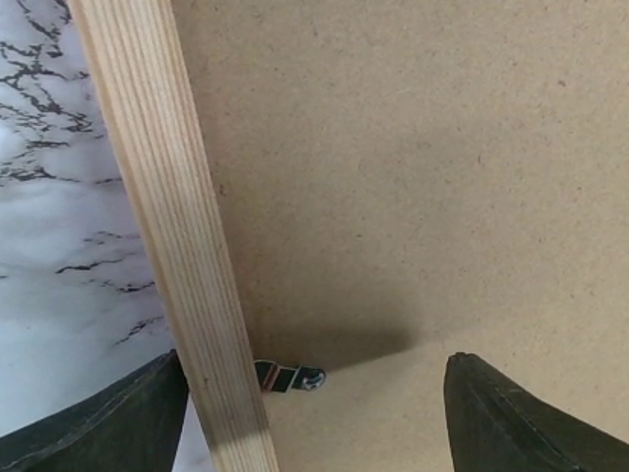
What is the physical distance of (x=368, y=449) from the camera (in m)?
0.174

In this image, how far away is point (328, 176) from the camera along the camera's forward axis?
137 millimetres

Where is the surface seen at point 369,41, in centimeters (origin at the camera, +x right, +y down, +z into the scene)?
(1.2, -4.0, 12.8)

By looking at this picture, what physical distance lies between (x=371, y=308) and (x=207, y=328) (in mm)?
47

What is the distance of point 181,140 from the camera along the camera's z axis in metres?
0.111

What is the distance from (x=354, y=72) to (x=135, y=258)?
63 mm

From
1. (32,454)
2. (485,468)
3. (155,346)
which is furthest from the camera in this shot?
(155,346)

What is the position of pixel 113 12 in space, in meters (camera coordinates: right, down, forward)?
(-0.033, -0.036, 0.102)

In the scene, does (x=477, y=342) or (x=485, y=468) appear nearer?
(x=485, y=468)

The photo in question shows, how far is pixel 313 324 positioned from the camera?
0.494 ft

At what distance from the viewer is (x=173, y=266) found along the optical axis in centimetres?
11.9

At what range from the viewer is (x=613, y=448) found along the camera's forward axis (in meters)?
0.081

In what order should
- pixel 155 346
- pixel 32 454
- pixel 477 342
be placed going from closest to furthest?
pixel 32 454 → pixel 155 346 → pixel 477 342

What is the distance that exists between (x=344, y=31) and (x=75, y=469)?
95mm

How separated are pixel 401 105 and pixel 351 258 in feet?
0.124

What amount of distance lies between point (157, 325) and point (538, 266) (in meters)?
0.104

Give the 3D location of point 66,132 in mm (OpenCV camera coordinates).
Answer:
(-49, -20, 122)

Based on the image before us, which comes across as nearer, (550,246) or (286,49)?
(286,49)

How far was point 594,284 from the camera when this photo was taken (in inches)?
6.86

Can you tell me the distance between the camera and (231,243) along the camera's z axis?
0.446 feet

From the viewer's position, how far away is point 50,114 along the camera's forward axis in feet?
0.392

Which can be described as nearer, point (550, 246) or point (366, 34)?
point (366, 34)

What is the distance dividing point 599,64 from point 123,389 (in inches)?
5.20
